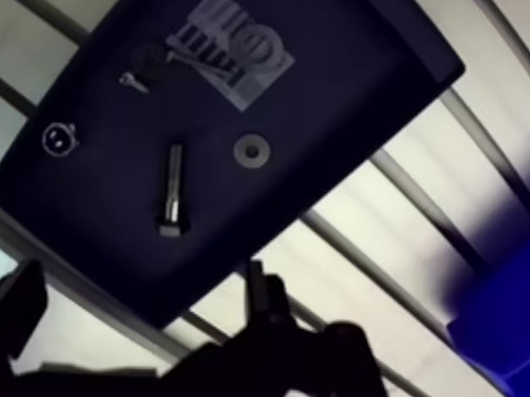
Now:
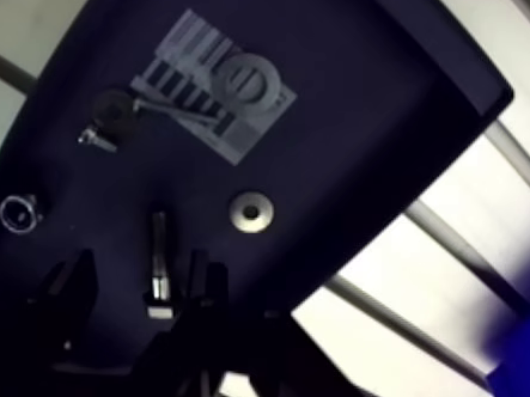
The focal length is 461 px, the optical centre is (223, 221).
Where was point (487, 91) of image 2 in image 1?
[444, 65]
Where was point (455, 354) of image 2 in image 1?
[418, 303]
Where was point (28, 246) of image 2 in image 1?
[62, 168]
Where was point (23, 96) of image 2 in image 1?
[75, 45]
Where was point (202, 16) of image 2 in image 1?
out of view
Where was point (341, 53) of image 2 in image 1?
[332, 30]
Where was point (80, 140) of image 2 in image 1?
[121, 80]
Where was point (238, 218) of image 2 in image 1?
[241, 155]
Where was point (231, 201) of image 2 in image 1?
[236, 141]
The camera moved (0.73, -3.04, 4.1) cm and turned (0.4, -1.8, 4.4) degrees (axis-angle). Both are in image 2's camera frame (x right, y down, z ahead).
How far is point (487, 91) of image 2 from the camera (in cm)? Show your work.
Match in image 1: (444, 65)
Lens distortion: too large to triangulate
Depth by eye ≈ 13.1 cm
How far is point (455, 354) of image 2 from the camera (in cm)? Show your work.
Match in image 1: (418, 303)
Lens distortion: too large to triangulate
Depth by eye ≈ 23.5 cm
